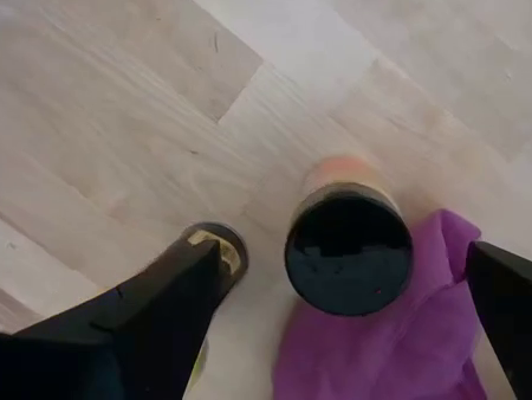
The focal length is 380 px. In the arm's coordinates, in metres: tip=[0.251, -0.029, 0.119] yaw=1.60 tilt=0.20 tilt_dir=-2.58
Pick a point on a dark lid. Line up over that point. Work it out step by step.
Dark lid: at (348, 253)
Going straight down, the gripper lands at: (346, 235)
Offset right in the picture ≈ 0.001 m
Offset up in the picture ≈ -0.006 m
Picture right, in the arm's axes = (cos(yaw), sin(yaw)) = (cos(1.60), sin(1.60)) = (-0.029, 1.000)
Picture up, in the arm's axes = (-sin(yaw), cos(yaw)) = (-1.000, -0.029)
Move = offset right × picture right + offset up × picture up = 0.001 × (-0.029, 1.000) + (-0.006) × (-1.000, -0.029) = (0.006, 0.001) m
Target = tip + move = (0.251, -0.029) + (0.006, 0.001) = (0.257, -0.028) m
Length of the move = √(0.006² + 0.001²) = 0.006 m
Already lined up (within 0.02 m)? 0.006 < 0.02, so yes
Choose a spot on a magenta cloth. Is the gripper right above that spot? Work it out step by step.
Magenta cloth: at (390, 354)
Going straight down, the gripper lands at: (346, 235)
Offset right in the picture ≈ 0.026 m
Offset up in the picture ≈ -0.084 m
Picture right, in the arm's axes = (cos(yaw), sin(yaw)) = (cos(1.60), sin(1.60)) = (-0.029, 1.000)
Picture up, in the arm's axes = (-sin(yaw), cos(yaw)) = (-1.000, -0.029)
Move = offset right × picture right + offset up × picture up = 0.026 × (-0.029, 1.000) + (-0.084) × (-1.000, -0.029) = (0.083, 0.028) m
Target = tip + move = (0.251, -0.029) + (0.083, 0.028) = (0.334, -0.001) m
Length of the move = √(0.083² + 0.028²) = 0.088 m
Lined up (within 0.02 m)? 0.088 ≥ 0.02, so no
